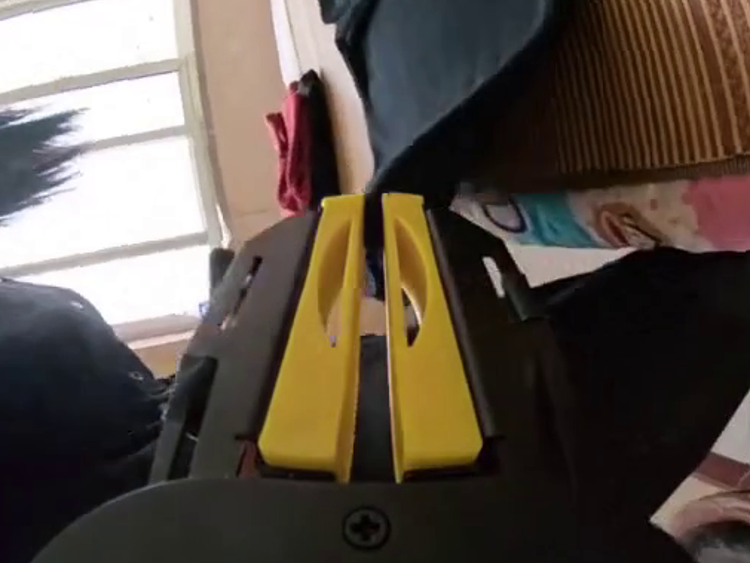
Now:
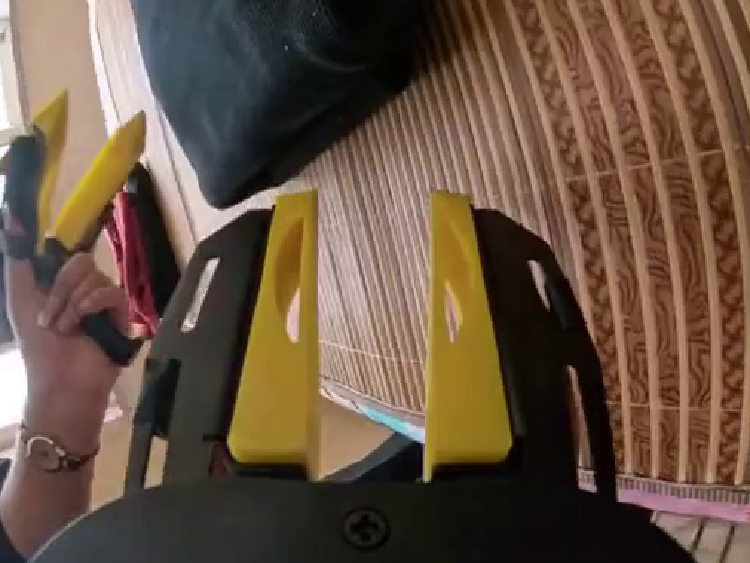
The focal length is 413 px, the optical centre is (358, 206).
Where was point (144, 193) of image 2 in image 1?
[317, 99]
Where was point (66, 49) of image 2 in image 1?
out of view
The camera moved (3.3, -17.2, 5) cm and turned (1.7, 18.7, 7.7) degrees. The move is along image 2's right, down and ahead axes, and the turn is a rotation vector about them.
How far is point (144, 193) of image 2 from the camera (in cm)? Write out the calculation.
Match in image 1: (317, 99)
Lens distortion: too large to triangulate
Estimated depth ≈ 90.6 cm
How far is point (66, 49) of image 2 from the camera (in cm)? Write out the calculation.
Match in image 1: out of view, so can't triangulate
Estimated depth ≈ 147.2 cm
